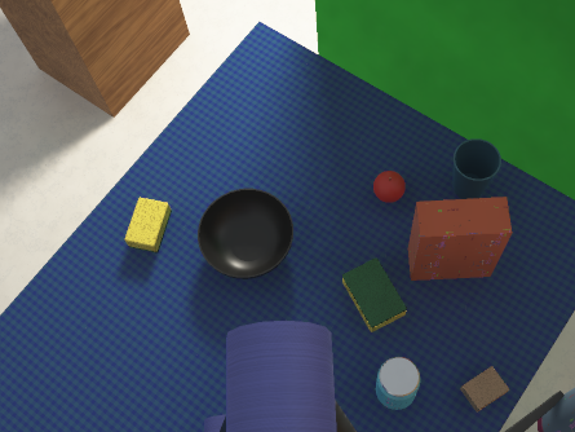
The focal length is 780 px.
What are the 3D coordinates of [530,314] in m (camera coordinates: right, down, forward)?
(0.439, 0.179, 1.397)

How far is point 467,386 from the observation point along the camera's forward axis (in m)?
1.33

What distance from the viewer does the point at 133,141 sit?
2.62 metres

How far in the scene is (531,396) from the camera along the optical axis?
7.174ft

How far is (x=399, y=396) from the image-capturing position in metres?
1.25

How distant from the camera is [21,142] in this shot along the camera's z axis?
2653 millimetres

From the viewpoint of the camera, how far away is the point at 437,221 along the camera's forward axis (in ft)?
4.11

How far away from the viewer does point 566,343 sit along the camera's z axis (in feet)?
7.35

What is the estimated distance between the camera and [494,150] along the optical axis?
141.7 centimetres

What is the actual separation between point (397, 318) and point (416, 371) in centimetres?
16.4

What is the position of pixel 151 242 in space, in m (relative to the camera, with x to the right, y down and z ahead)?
(-0.257, 0.050, 1.471)

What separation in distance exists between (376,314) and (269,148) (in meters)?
0.42

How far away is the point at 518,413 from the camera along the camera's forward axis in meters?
2.17

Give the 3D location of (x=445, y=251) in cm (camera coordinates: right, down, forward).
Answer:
(26.6, 6.0, 130.6)
